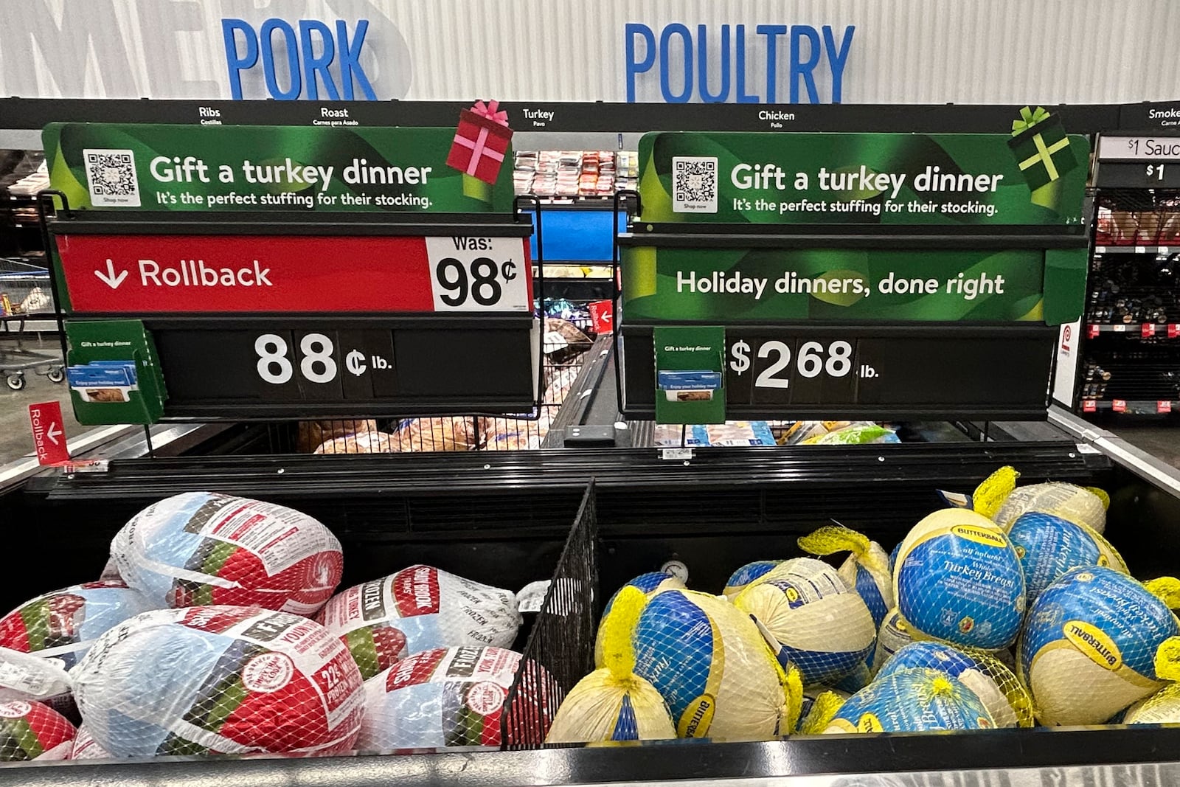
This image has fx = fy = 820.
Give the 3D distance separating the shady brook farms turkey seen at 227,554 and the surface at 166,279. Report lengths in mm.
roughly 493 mm
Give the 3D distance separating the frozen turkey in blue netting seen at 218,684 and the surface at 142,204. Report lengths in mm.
roughly 820 mm
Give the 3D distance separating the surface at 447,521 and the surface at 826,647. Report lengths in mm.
roughly 657 mm
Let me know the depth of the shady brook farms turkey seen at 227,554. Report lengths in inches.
About 46.4 in from the camera.
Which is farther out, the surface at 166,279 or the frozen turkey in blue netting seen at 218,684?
The surface at 166,279 is the more distant one.
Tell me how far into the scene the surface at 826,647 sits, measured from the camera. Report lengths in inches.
45.2 in.
